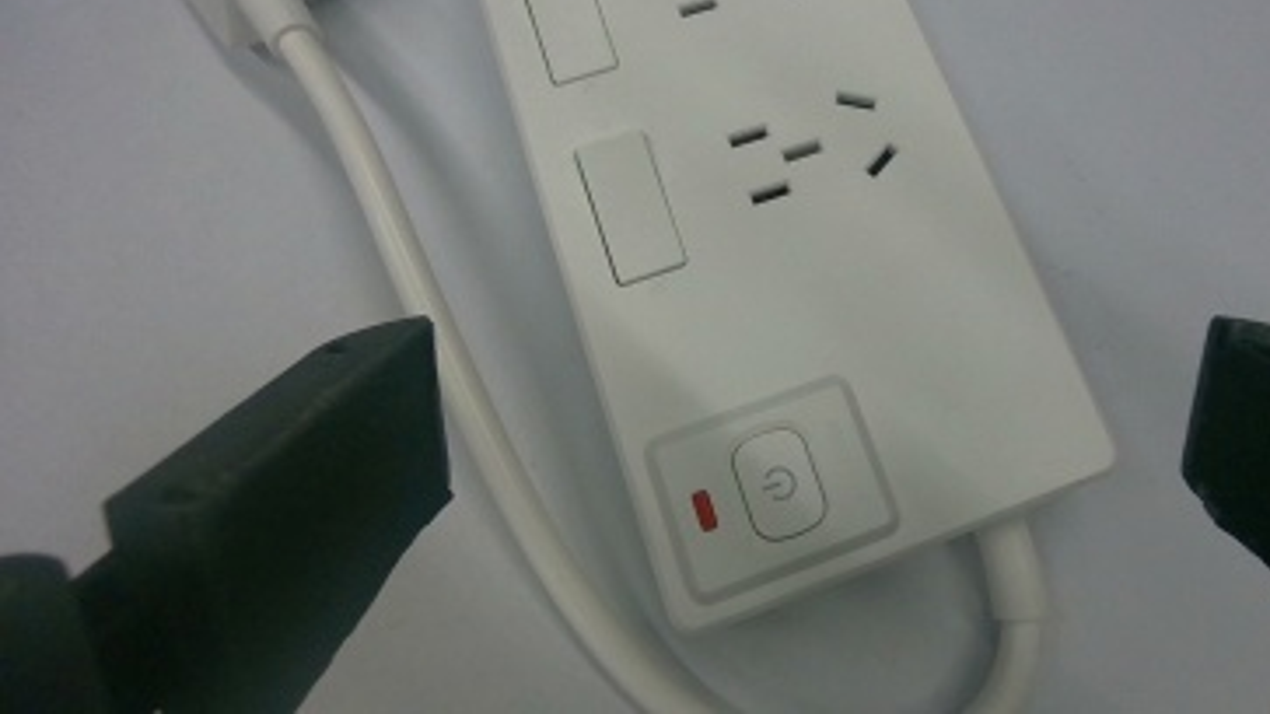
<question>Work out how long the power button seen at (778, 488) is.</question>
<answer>1.9 centimetres.</answer>
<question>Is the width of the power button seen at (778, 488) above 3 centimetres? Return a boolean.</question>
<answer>False</answer>
